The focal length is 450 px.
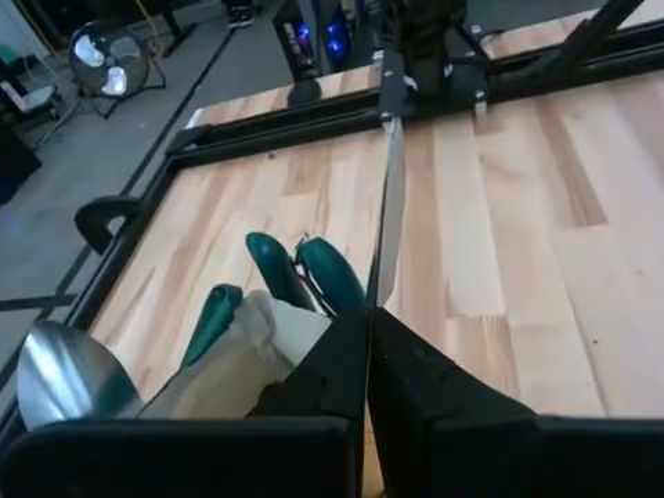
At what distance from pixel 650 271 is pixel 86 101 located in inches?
174.03

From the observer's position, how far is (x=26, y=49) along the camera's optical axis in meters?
3.972

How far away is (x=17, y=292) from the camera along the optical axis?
214.7 centimetres

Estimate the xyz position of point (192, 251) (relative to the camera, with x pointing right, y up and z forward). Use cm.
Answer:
(-16.3, -0.3, 52.2)

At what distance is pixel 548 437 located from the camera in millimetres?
35

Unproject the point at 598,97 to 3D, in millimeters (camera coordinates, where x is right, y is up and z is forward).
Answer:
(299, 170, 506)

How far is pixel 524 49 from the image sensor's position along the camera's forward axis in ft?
1.986

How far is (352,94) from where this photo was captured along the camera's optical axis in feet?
2.107

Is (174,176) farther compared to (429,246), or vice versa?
(174,176)

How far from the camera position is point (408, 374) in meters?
0.072

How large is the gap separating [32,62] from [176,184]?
4514 millimetres

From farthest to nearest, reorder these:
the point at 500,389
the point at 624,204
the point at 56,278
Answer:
the point at 56,278 > the point at 624,204 > the point at 500,389

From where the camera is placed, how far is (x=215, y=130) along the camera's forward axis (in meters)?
0.688

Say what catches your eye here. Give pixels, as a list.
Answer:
- thin metal blade (389, 195)

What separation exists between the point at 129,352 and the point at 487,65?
1.730ft

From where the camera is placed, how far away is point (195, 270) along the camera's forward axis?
1.626 feet

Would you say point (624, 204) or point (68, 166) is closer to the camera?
point (624, 204)

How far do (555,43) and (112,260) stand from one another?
616 millimetres
